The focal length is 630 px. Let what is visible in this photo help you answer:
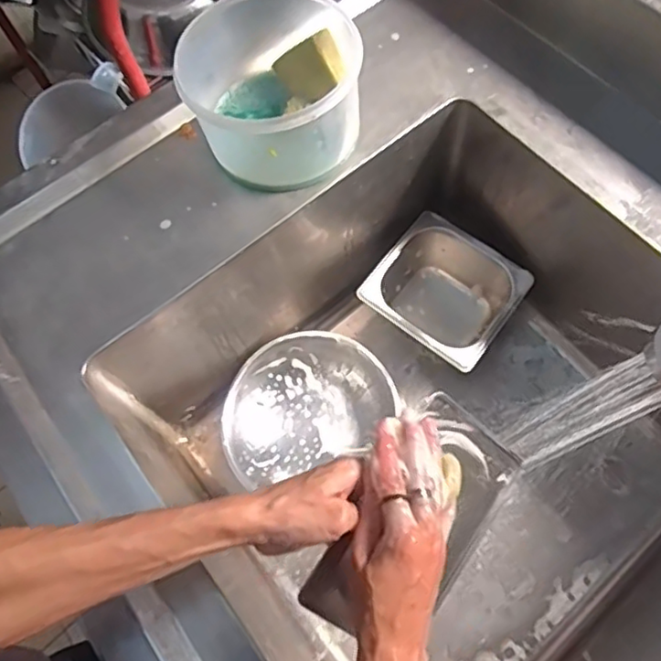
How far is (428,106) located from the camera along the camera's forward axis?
683 mm

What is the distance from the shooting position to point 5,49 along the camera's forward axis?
174.0 centimetres

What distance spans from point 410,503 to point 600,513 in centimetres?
46.9

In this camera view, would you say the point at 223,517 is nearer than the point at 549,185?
Yes

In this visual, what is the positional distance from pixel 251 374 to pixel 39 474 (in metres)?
0.323

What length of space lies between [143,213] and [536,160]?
42.4 cm

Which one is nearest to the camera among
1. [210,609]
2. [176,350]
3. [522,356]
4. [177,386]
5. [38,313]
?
[210,609]

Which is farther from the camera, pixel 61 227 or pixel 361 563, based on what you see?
pixel 61 227

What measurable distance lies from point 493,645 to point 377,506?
0.436 meters

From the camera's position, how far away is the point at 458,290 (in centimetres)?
91.9

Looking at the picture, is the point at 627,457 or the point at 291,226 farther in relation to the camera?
the point at 627,457

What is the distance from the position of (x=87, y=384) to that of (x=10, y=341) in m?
0.090

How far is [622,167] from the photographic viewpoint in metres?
0.646

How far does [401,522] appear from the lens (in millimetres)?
422

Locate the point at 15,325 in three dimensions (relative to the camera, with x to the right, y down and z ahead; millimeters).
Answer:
(-303, -7, 621)

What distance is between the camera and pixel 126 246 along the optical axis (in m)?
0.647

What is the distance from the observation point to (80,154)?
2.214 ft

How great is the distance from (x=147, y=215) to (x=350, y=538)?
0.397 meters

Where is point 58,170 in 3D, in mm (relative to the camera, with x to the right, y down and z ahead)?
(-291, -172, 669)

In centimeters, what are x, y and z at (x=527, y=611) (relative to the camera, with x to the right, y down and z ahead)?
(23.2, 32.8, 76.9)

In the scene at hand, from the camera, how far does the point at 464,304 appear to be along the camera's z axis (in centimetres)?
90.4

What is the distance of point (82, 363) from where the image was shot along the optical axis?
59.2cm

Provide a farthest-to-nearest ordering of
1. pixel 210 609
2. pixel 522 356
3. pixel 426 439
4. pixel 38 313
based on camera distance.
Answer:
pixel 522 356, pixel 38 313, pixel 210 609, pixel 426 439
